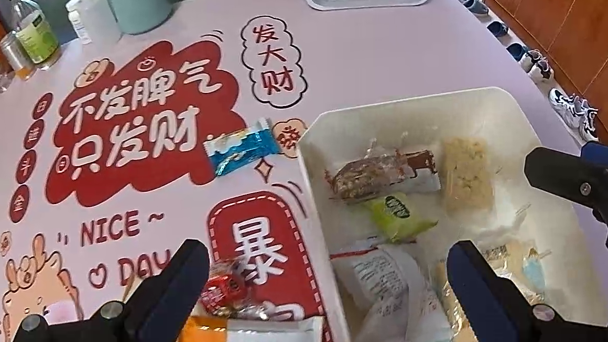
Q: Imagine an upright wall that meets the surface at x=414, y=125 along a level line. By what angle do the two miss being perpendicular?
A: 85 deg
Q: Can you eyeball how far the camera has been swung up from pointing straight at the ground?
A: 29 deg
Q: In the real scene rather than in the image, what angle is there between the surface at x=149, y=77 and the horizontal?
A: 0 deg
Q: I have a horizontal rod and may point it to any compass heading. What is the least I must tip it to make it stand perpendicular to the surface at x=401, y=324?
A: 63 deg
